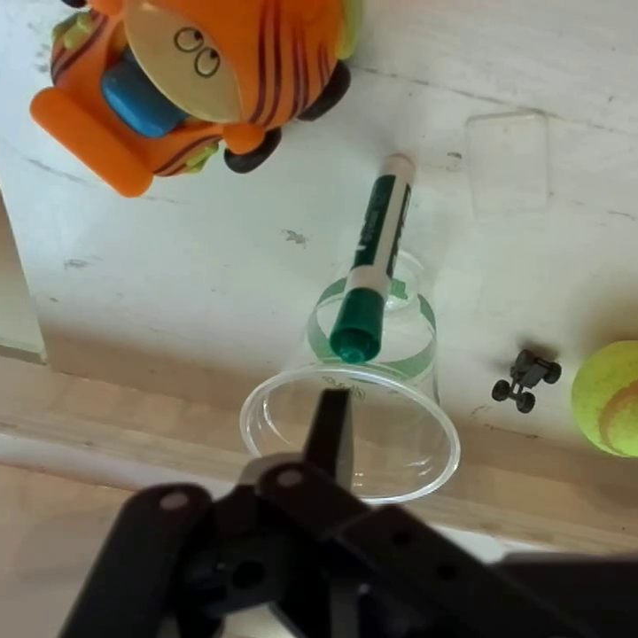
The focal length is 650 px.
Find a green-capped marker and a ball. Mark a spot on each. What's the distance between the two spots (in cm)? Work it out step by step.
Green-capped marker: at (373, 257), depth ≈ 24.8 cm
Ball: at (633, 398), depth ≈ 32.4 cm
Difference across the image ≈ 14.0 cm
Depth difference = 32.4 - 24.8 = 7.6 cm
Distance = sqrt(difference across the image^2 + depth difference^2) = sqrt(14.0^2 + 7.6^2) = 15.9 cm
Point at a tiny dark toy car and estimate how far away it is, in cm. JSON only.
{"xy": [525, 380], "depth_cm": 37.8}
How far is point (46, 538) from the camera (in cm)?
36.9
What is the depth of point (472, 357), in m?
0.388
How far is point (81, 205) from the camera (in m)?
0.341
